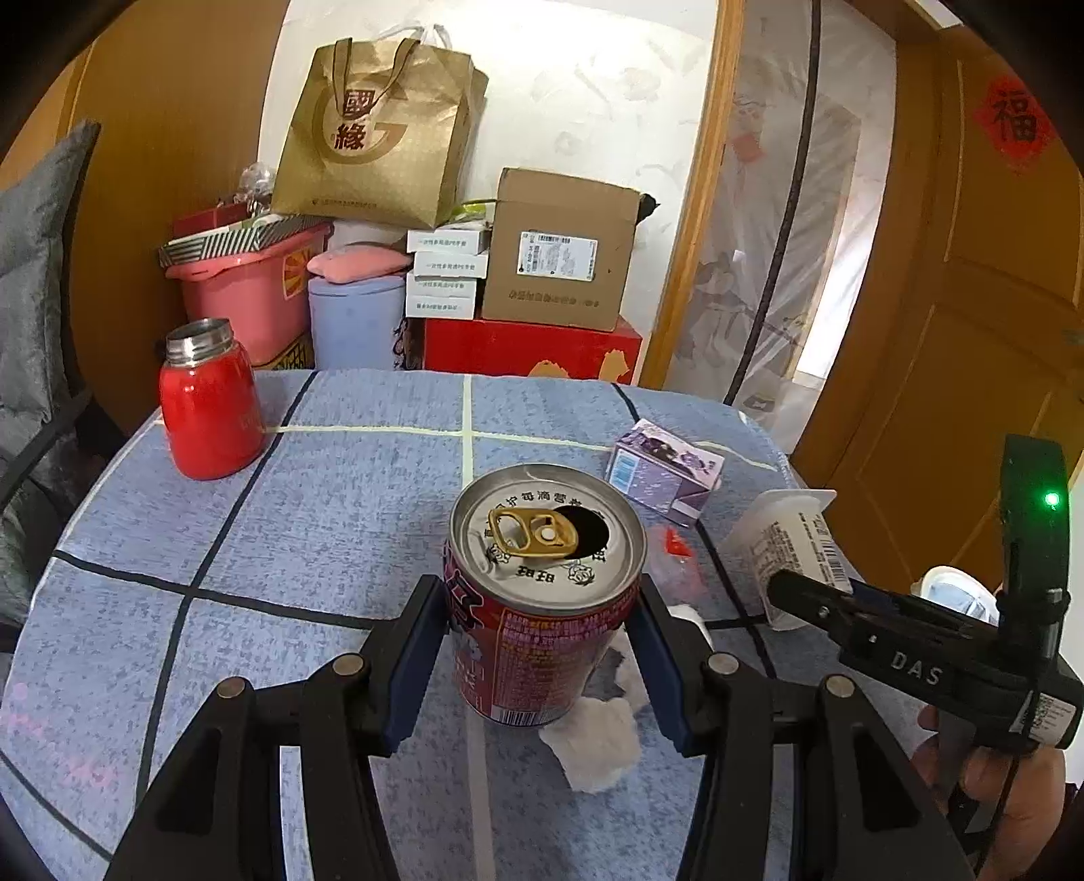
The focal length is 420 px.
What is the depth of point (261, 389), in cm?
32.7
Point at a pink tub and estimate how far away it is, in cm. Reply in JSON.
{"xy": [261, 289], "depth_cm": 49.9}
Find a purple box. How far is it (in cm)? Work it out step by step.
Position in the image: (656, 469)
Edges: (615, 447), (708, 493)
Apparent size = sqrt((708 - 615)^2 + (493 - 447)^2) = 104 px
True size: about 6.8 cm
Distance from the camera = focal length * true size / apparent size = 420 * 6.8 / 104 = 27.5 cm
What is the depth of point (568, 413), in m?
0.366
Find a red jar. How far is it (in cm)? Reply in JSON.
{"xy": [209, 399], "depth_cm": 20.9}
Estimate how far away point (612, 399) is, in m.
0.399
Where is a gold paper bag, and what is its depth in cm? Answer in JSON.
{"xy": [374, 154], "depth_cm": 43.5}
